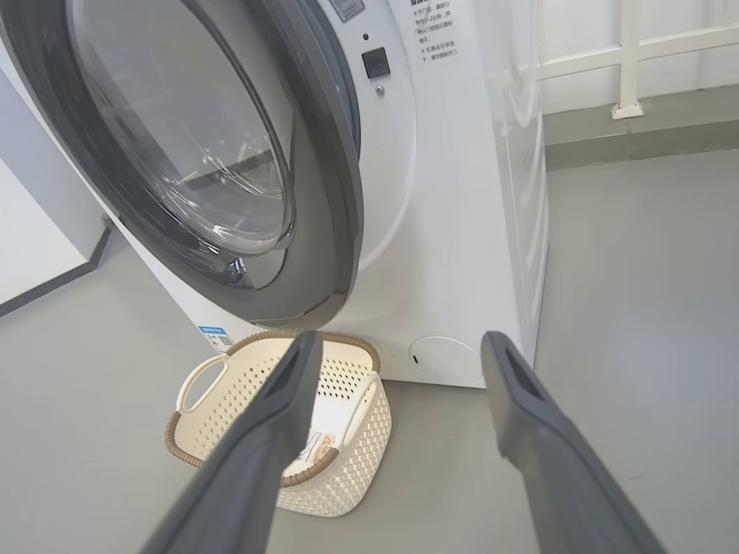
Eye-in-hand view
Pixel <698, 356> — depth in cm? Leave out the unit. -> 50.3
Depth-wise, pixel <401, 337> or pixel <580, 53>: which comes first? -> pixel <401, 337>
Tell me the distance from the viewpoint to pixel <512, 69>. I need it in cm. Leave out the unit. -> 40.2
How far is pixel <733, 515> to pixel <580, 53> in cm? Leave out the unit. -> 99.0
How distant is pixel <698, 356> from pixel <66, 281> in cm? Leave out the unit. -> 204.0
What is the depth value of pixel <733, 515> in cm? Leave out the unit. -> 36.0
